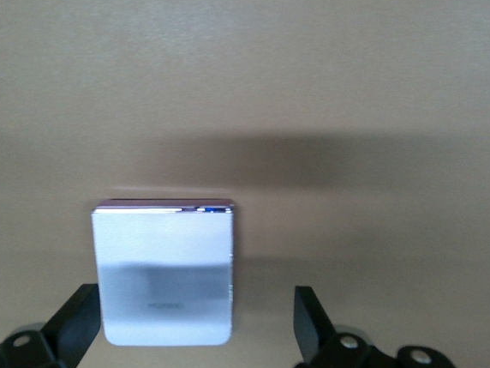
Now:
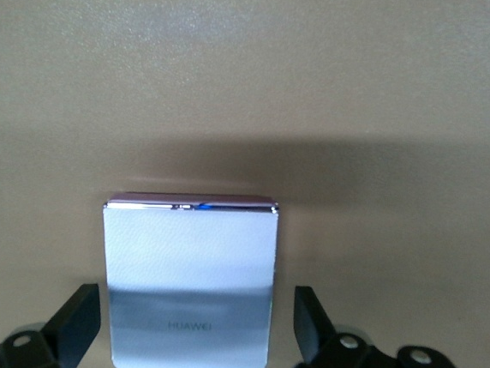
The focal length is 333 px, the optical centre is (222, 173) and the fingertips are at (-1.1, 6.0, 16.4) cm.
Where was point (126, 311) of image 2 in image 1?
[114, 295]
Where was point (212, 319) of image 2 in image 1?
[183, 300]
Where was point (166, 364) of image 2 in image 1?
[149, 337]
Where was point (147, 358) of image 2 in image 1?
[133, 332]
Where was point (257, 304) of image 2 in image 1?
[219, 286]
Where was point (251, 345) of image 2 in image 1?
[216, 321]
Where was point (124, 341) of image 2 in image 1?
[113, 319]
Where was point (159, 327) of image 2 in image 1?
[141, 307]
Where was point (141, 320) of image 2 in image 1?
[126, 301]
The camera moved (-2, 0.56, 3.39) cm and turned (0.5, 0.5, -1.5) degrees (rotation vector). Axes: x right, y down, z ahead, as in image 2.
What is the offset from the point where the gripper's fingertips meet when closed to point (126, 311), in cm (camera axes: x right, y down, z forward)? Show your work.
In image 1: (114, 295)
Lens distortion: small
With the camera's turn undone = (114, 295) rotated by (-0.5, -0.5, 1.5) degrees = (107, 296)
Shift in x = 107 - 126 = -19 px
Pixels from centre = 107 - 222 = -115 px
Depth = (focal length × move right - pixels from centre × move ahead) / shift = (333 × (-2) - (-115) × 3.39) / (-19) = (-666 - (-389.85)) / (-19) = -276.15 / (-19) = 14.5 cm
Right of the camera = (x - centre x) × depth / focal length = (126 - 222) × 14.5 / 333 = -4.2 cm
Down from the camera = (y - centre y) × depth / focal length = (311 - 173) × 14.5 / 333 = 6.0 cm
From the fingertips = (right, down, depth) - fingertips = (-4.2, 6.0, 14.5) - (-1.1, 6.0, 16.4) = (-3.1, 0.0, -1.9) cm
Would the fingertips close on that exact spot? maybe
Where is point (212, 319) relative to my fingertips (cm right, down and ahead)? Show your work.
In image 1: (183, 300)
Lens distortion: small
With the camera's turn undone = (183, 300) rotated by (-0.5, -0.5, 1.5) degrees = (177, 302)
Shift in x = 177 - 212 = -35 px
Pixels from centre = 177 - 222 = -45 px
Depth = (focal length × move right - pixels from centre × move ahead) / shift = (333 × (-2) - (-45) × 3.39) / (-35) = (-666 - (-152.55)) / (-35) = -513.45 / (-35) = 14.7 cm
Right of the camera = (x - centre x) × depth / focal length = (212 - 222) × 14.7 / 333 = -0.4 cm
Down from the camera = (y - centre y) × depth / focal length = (319 - 173) × 14.7 / 333 = 6.4 cm
From the fingertips = (right, down, depth) - fingertips = (-0.4, 6.4, 14.7) - (-1.1, 6.0, 16.4) = (0.7, 0.4, -1.7) cm
Would the fingertips close on that exact spot? yes
